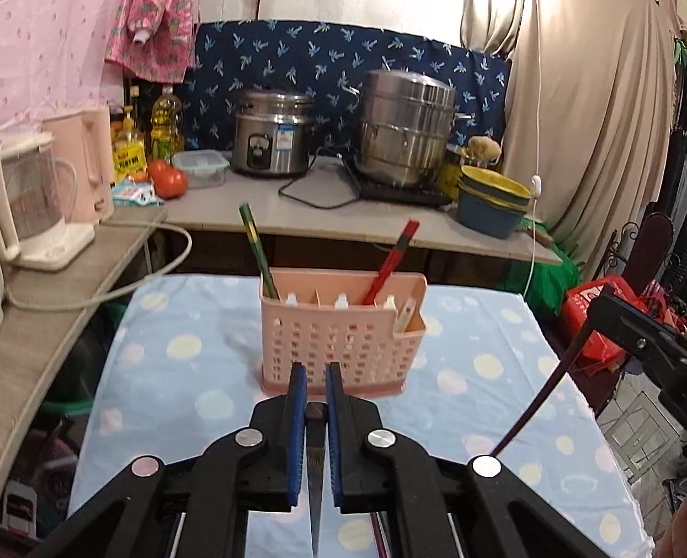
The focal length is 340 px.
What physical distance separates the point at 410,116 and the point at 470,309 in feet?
1.71

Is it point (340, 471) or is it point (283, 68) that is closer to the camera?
point (340, 471)

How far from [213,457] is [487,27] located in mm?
1493

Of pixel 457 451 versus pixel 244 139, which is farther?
pixel 244 139

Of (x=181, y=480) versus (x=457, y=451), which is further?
(x=457, y=451)

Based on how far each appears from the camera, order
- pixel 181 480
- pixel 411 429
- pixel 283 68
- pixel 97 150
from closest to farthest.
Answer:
pixel 181 480 < pixel 411 429 < pixel 97 150 < pixel 283 68

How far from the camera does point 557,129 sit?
39.85 inches

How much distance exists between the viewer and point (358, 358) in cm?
37.4

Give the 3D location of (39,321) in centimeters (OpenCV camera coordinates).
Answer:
(-41.3, 5.8, 32.3)

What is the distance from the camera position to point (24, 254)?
384mm

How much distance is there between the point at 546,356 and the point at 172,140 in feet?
3.66

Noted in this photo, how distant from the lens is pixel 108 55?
651 mm

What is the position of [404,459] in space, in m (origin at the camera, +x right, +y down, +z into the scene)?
(0.015, 0.043, 0.072)

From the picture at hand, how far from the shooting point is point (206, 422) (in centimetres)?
34.2

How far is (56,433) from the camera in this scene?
0.39 meters

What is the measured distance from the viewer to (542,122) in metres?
1.01

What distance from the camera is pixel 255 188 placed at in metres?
0.89

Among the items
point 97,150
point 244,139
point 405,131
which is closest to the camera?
point 97,150

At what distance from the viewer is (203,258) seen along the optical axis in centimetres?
84.7

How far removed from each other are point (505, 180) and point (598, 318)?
93.6 cm

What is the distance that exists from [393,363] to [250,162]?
75.5 cm

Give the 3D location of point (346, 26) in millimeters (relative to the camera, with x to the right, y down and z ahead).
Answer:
(31, -875, 942)

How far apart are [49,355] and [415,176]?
3.046 feet
